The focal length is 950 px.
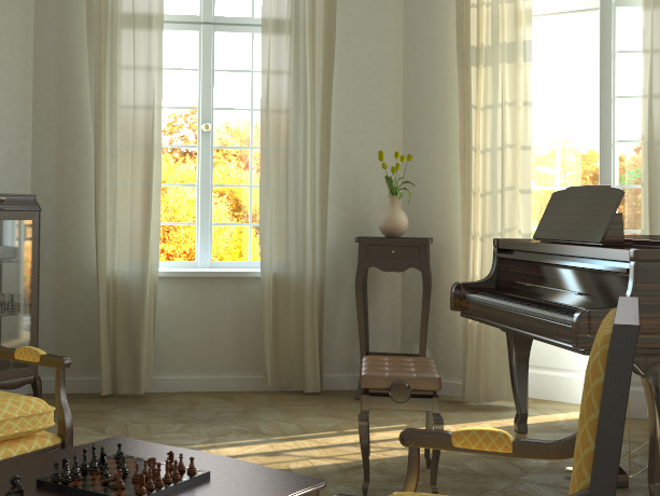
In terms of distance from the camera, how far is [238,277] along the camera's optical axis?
6883 mm

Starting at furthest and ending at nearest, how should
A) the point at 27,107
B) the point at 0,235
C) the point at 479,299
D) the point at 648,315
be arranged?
the point at 27,107 → the point at 0,235 → the point at 479,299 → the point at 648,315

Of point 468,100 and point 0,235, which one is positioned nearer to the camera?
point 0,235

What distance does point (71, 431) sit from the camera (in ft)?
12.3

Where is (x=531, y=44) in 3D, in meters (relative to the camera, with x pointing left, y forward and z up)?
(-1.33, 6.37, 1.34)

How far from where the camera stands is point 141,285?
6.46 meters

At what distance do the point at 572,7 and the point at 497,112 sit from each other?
956 millimetres

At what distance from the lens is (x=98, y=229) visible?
6.43 m

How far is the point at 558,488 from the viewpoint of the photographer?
15.4 feet

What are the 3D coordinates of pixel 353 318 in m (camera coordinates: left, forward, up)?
(-0.17, 7.08, -0.51)

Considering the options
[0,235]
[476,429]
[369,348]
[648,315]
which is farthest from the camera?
[369,348]

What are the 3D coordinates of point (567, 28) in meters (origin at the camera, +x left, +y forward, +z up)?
(-1.65, 6.75, 1.53)

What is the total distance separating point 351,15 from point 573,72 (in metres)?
1.62

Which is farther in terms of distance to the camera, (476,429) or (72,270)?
(72,270)

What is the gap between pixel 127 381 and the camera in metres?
6.53

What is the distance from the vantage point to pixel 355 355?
23.3 ft

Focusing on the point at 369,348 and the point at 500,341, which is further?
the point at 369,348

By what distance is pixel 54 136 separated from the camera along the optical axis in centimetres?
656

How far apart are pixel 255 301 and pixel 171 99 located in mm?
1630

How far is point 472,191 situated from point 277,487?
163 inches

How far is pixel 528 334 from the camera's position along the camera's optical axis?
14.9 feet

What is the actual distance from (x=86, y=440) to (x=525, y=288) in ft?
8.31

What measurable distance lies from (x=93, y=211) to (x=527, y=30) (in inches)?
126
